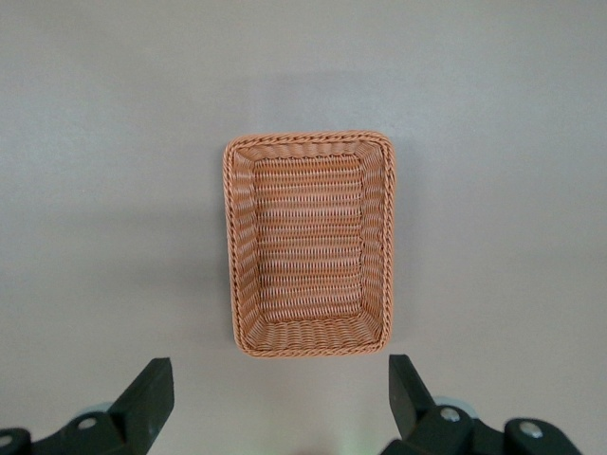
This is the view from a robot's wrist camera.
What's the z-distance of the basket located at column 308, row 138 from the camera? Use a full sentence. The distance between the lens and the basket located at column 308, row 138 is 51.9cm.
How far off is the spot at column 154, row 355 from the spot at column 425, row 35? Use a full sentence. Measured point to point, the spot at column 425, row 35 and the spot at column 154, row 355 are 68.7cm apart.
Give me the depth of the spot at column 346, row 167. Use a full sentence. The camera is separated from the spot at column 346, row 167 by 58.2cm.
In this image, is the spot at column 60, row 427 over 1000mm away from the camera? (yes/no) no
